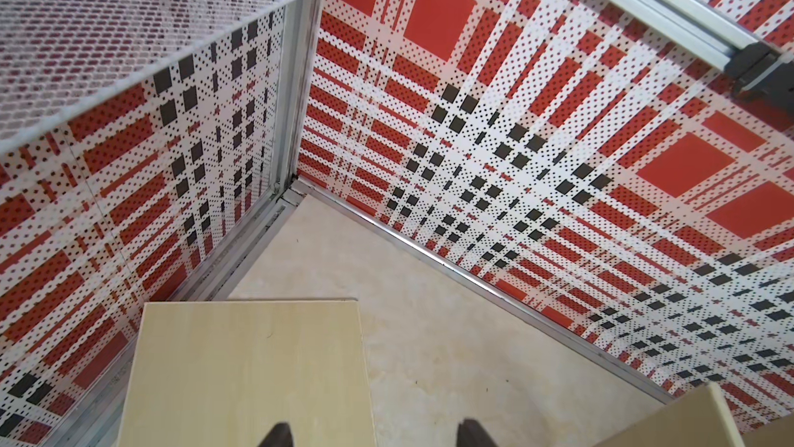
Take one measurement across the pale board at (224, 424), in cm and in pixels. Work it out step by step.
True size: about 29.8 cm
Edges: (121, 425), (373, 424)
Apparent size = sqrt((373 - 121)^2 + (425 - 424)^2) = 252 px
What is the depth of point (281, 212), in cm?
61.5
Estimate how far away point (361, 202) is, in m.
0.673
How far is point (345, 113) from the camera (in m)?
0.542
